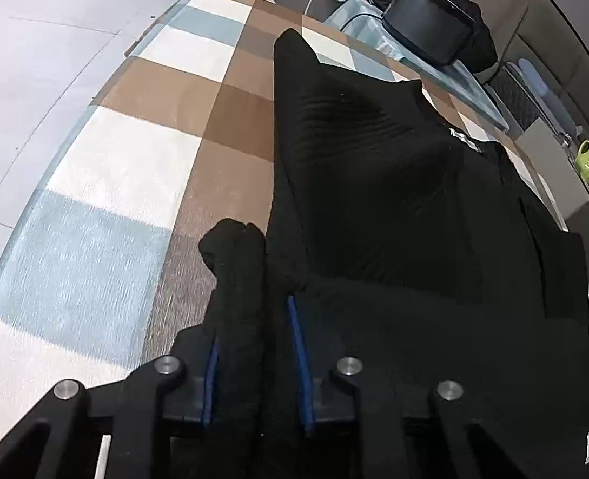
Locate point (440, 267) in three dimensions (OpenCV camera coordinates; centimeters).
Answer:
(10.3, 2.1, 21.7)

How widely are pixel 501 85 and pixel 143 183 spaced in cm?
283.7

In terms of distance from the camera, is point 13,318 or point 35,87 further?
point 35,87

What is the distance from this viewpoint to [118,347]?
0.117m

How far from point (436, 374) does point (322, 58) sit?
0.329 m

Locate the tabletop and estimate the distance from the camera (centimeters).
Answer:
[138,158], 16.6 centimeters

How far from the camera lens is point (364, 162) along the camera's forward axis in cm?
22.7

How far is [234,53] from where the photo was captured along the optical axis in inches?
10.38

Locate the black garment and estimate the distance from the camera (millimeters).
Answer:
(403,201), 232 millimeters

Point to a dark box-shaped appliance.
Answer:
[427,20]

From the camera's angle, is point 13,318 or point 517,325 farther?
point 517,325

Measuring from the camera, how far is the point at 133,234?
5.69 inches

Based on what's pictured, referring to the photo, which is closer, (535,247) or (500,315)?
(500,315)

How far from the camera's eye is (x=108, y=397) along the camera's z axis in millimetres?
68

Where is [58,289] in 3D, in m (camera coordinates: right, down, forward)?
(-0.100, 0.023, 0.115)

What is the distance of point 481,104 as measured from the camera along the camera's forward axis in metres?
1.027

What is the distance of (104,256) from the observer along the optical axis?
0.435 feet

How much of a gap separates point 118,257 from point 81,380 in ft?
0.193

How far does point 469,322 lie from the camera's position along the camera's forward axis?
7.71 inches

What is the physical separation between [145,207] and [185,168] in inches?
1.39
